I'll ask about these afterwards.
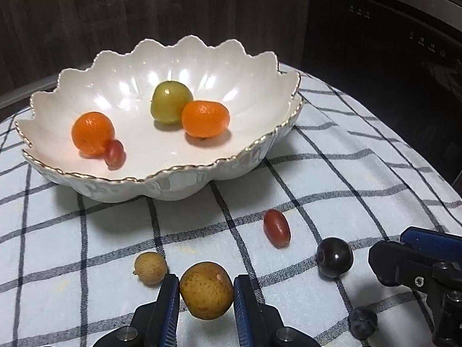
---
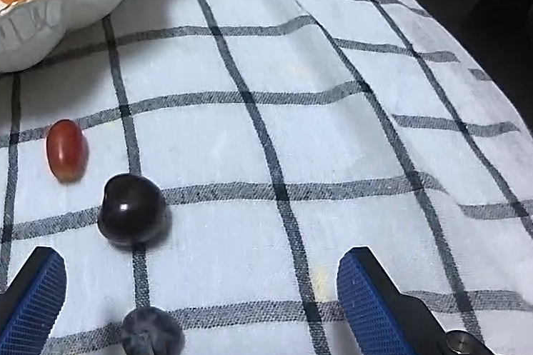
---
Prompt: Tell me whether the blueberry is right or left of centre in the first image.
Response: right

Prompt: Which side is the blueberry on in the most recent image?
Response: left

